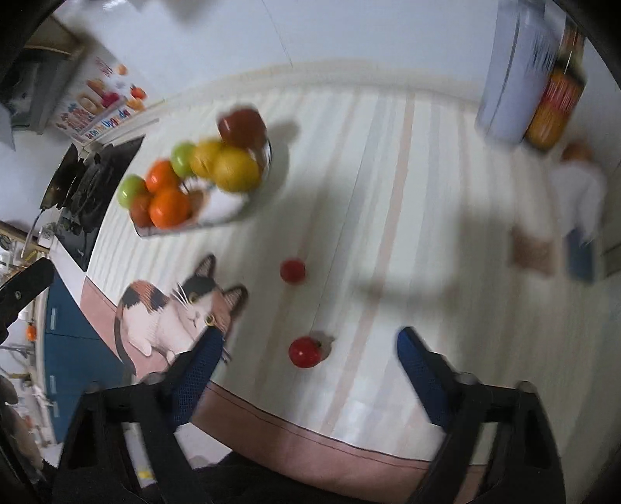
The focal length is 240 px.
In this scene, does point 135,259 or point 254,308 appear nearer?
point 254,308

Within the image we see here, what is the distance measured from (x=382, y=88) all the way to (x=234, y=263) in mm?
355

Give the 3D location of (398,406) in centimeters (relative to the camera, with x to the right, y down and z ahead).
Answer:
(8.8, 14.1, 19.5)

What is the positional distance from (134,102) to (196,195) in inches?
19.54

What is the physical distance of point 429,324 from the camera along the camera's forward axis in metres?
0.210

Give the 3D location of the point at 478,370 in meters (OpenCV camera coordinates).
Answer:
(0.173, 0.108, 0.181)

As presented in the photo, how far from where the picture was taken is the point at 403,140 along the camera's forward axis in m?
0.270

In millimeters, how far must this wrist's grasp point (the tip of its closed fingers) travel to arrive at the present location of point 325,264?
132

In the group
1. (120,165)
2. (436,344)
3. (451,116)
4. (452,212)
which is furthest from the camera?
(120,165)

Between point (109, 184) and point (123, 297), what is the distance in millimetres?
388

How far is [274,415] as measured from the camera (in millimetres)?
223

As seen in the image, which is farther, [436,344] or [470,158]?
[470,158]

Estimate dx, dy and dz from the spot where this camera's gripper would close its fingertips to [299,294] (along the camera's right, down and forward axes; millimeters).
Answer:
(-11, -4, 124)

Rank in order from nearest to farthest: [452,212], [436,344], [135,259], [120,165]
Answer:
1. [436,344]
2. [452,212]
3. [135,259]
4. [120,165]

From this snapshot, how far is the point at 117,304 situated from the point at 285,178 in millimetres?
380

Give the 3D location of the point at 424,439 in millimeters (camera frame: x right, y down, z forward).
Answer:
(118, 180, 176)

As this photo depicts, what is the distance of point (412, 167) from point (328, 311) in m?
0.198

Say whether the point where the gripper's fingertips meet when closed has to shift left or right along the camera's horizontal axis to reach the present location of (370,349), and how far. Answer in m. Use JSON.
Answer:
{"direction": "right", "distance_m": 0.059}

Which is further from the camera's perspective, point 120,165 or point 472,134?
point 120,165

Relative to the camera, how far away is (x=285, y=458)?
0.205m

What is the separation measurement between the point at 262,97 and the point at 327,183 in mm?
263

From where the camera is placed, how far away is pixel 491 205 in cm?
21.8

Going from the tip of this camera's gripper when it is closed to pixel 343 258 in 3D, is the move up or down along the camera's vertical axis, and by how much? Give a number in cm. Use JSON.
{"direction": "up", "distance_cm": 4.2}

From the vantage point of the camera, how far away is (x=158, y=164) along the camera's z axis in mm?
314

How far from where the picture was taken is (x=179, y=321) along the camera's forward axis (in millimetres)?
288

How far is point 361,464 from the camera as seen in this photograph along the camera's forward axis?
18.4 centimetres

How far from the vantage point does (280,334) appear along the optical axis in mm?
248
